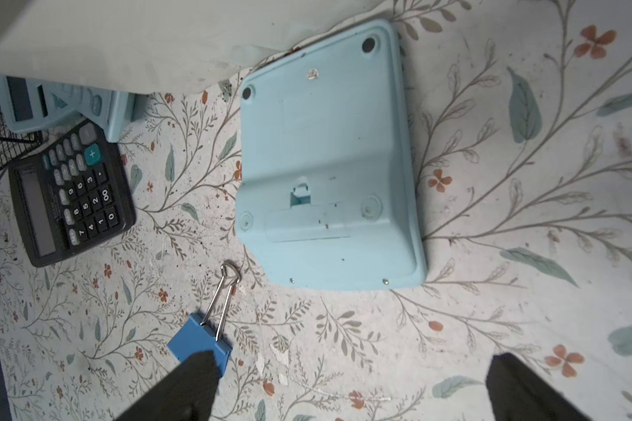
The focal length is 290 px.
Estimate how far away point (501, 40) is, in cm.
14.8
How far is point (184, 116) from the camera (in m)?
0.26
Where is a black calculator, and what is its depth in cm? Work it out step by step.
Pixel: (69, 188)
Endpoints: (48, 146), (92, 246)
Apparent size = √((92 - 48)² + (246 - 146)²) = 109 px
Physical size ≈ 12.0 cm
Depth = focal length × physical size / apparent size = 290 × 12.0 / 109 = 31.9 cm
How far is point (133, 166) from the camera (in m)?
0.30
